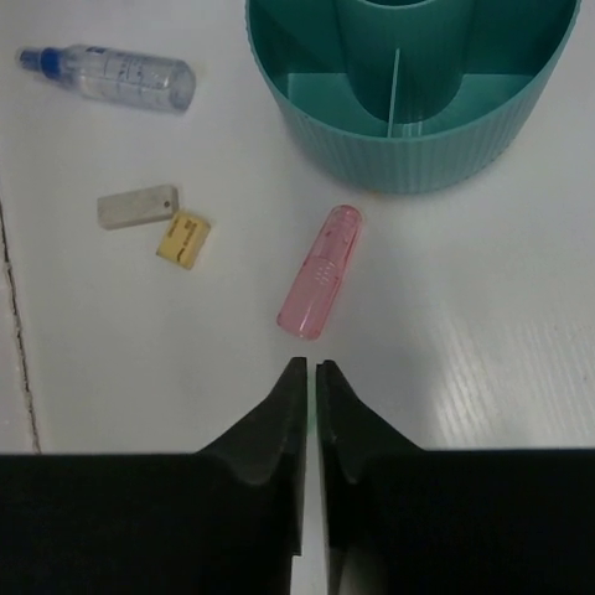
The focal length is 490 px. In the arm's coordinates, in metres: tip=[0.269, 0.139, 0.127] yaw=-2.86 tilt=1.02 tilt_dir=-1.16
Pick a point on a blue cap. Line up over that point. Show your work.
Blue cap: at (39, 61)
Spot straight below the gripper: (361, 377)
Gap right in the image ≈ -0.219 m
Gap up in the image ≈ 0.218 m
Image right, in the arm's axes = (cos(yaw), sin(yaw)) = (cos(-2.86), sin(-2.86)) = (-0.961, -0.278)
Image up, in the arm's axes = (-sin(yaw), cos(yaw)) = (0.278, -0.961)
Move = gap right · image right + gap up · image up = -0.219 · (-0.961, -0.278) + 0.218 · (0.278, -0.961) = (0.271, -0.149) m
Target = tip + move = (0.269, 0.139) + (0.271, -0.149) = (0.540, -0.010) m
Length of the move = √(0.271² + (-0.149)²) = 0.309 m
Already lined up (within 0.02 m)? 0.309 ≥ 0.02, so no
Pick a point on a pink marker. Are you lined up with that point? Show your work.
Pink marker: at (303, 316)
Spot straight below the gripper: (361, 377)
Gap right in the image ≈ -0.032 m
Gap up in the image ≈ 0.035 m
Image right, in the arm's axes = (cos(yaw), sin(yaw)) = (cos(-2.86), sin(-2.86)) = (-0.961, -0.278)
Image up, in the arm's axes = (-sin(yaw), cos(yaw)) = (0.278, -0.961)
Move = gap right · image right + gap up · image up = -0.032 · (-0.961, -0.278) + 0.035 · (0.278, -0.961) = (0.040, -0.025) m
Target = tip + move = (0.269, 0.139) + (0.040, -0.025) = (0.309, 0.114) m
Length of the move = √(0.040² + (-0.025)²) = 0.047 m
Lined up (within 0.02 m)? 0.047 ≥ 0.02, so no
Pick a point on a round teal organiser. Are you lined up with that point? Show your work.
Round teal organiser: at (410, 93)
Spot straight below the gripper: (361, 377)
Gap right in the image ≈ 0.034 m
Gap up in the image ≈ 0.144 m
Image right, in the arm's axes = (cos(yaw), sin(yaw)) = (cos(-2.86), sin(-2.86)) = (-0.961, -0.278)
Image up, in the arm's axes = (-sin(yaw), cos(yaw)) = (0.278, -0.961)
Move = gap right · image right + gap up · image up = 0.034 · (-0.961, -0.278) + 0.144 · (0.278, -0.961) = (0.007, -0.148) m
Target = tip + move = (0.269, 0.139) + (0.007, -0.148) = (0.276, -0.009) m
Length of the move = √(0.007² + (-0.148)²) = 0.148 m
Lined up (within 0.02 m)? 0.148 ≥ 0.02, so no
